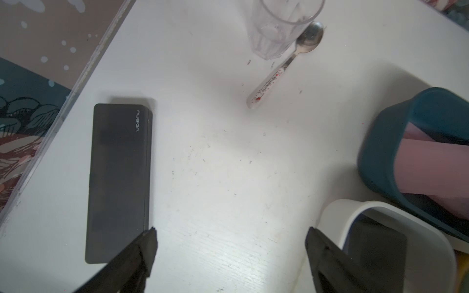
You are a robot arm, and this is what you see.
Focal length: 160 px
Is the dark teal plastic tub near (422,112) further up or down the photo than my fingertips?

up

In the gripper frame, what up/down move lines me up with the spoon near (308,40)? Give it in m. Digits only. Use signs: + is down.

-0.107

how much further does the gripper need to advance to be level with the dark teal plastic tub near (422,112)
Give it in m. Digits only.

0.196

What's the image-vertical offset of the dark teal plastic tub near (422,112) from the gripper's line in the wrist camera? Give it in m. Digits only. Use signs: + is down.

-0.009

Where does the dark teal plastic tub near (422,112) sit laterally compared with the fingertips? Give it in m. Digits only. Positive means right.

0.310

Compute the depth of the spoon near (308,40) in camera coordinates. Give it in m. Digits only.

0.268

